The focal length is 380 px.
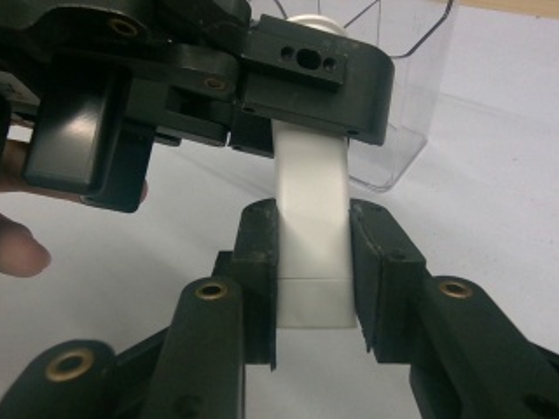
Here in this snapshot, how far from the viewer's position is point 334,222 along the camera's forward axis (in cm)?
8.3

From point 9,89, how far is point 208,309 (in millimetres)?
86

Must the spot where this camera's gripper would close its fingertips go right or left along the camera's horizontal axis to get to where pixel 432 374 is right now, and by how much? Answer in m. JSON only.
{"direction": "right", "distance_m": 0.018}

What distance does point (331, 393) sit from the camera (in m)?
0.159

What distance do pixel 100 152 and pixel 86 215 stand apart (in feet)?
0.584

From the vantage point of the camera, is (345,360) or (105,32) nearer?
(105,32)

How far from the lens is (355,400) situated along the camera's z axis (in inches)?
6.15

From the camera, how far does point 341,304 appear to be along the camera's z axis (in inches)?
3.23

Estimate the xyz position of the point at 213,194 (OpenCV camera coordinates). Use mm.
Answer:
(-41, -9, 239)

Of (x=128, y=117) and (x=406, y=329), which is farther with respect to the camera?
(x=128, y=117)

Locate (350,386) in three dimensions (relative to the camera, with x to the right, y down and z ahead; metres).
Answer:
(0.030, 0.075, 0.160)

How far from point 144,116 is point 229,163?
13.4 centimetres

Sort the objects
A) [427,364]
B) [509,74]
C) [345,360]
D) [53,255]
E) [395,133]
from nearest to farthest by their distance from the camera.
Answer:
[427,364] < [345,360] < [395,133] < [53,255] < [509,74]

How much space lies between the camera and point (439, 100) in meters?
0.267

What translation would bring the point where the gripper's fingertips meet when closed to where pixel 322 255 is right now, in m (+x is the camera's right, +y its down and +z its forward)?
(0.001, 0.004, -0.031)

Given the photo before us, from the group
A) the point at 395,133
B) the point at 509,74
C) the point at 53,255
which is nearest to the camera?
the point at 395,133

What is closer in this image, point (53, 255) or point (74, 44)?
point (74, 44)

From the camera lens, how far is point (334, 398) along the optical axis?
158 millimetres

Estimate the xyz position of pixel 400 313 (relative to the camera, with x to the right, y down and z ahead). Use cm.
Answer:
(2.3, 2.0, 7.2)

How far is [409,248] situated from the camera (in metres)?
0.075

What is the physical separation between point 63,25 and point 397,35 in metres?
0.181

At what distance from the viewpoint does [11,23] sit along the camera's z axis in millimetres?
73

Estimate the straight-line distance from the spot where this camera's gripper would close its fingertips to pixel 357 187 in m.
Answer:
0.122

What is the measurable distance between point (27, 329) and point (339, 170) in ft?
0.643

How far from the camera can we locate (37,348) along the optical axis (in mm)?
189

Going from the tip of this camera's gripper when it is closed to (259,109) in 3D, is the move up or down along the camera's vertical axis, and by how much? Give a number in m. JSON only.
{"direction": "up", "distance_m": 0.030}

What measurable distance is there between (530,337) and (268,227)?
0.481 feet
